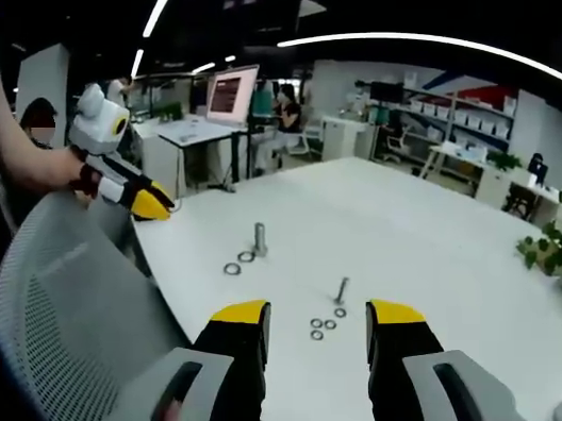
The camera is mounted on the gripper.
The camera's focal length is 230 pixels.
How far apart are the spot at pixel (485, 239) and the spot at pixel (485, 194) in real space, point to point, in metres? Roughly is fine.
2.21 metres
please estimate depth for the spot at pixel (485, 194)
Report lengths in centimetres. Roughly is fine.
182 centimetres
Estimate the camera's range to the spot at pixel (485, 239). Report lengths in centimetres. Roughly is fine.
49 centimetres
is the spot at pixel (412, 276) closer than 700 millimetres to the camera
yes
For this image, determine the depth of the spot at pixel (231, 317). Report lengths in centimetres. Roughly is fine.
9 centimetres
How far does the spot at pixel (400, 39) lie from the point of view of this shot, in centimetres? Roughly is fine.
366 centimetres
